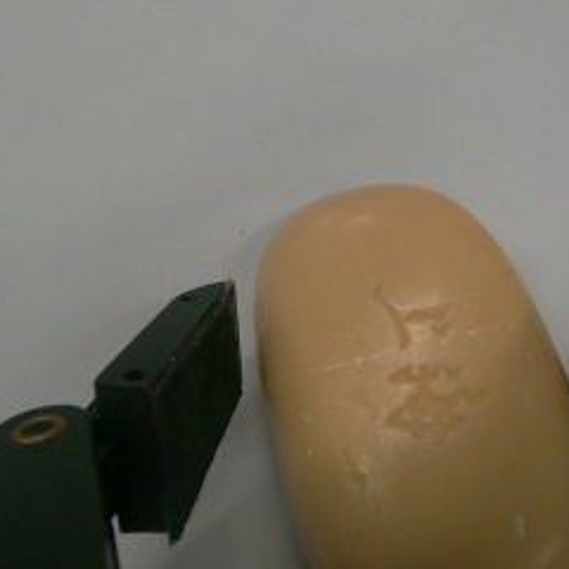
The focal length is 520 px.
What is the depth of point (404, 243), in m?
0.105
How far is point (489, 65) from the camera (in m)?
0.164
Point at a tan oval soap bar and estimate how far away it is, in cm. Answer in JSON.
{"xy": [430, 439], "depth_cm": 8.8}
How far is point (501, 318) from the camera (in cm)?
9.9
